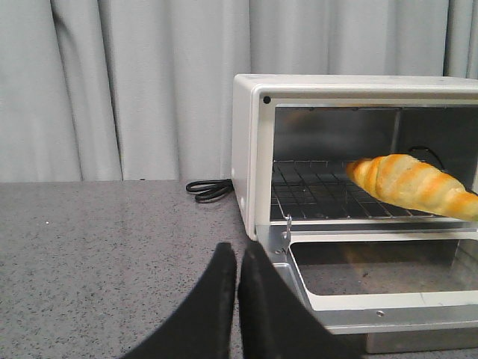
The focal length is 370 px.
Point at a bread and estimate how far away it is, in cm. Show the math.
Position in the image: (405, 182)
Edge pixels: (408, 208), (420, 162)
Size in pixels = √((420 − 408)² + (208 − 162)²) = 48 px
Physical size ≈ 5.3 cm
Distance from the camera = focal length × physical size / size in pixels = 370 × 5.3 / 48 = 40.9 cm
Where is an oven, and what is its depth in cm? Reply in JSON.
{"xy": [385, 273], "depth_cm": 41.5}
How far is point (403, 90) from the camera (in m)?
0.392
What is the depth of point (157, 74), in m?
0.643
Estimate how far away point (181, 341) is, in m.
0.064
